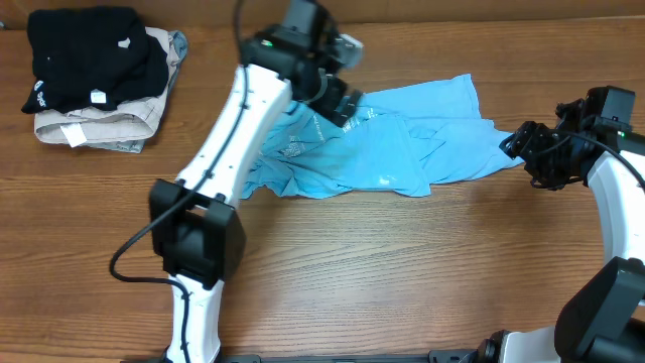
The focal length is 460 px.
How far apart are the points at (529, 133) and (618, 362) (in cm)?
39.9
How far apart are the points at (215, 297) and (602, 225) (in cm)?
48.3
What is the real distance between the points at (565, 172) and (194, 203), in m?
0.550
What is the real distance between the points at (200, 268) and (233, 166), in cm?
12.6
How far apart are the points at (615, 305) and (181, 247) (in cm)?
44.4
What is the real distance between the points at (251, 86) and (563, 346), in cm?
44.3
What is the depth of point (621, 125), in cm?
62.5
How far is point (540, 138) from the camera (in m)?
0.741
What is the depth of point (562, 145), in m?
0.691
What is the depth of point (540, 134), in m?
0.741
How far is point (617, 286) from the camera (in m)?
0.421
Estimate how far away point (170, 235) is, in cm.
50.7
